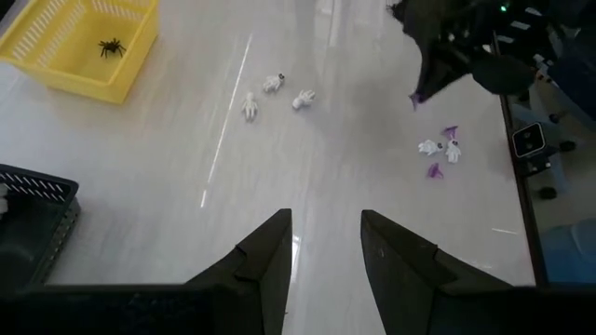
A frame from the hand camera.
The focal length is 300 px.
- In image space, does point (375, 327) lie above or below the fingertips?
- below
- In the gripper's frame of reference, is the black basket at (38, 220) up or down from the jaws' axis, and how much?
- 8.9 centimeters down
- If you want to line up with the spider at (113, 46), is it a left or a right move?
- left
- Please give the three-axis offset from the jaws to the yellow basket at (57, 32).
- 29.8 centimeters left, 8.9 centimeters up and 28.9 centimeters forward
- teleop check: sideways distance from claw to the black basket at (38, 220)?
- 26.6 centimeters left
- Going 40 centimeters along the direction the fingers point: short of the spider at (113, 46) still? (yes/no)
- no
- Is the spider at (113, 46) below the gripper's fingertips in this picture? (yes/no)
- no
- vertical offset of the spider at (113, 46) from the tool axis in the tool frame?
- 7.5 centimeters up
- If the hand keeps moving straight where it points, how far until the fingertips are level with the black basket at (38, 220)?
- approx. 15.9 centimeters
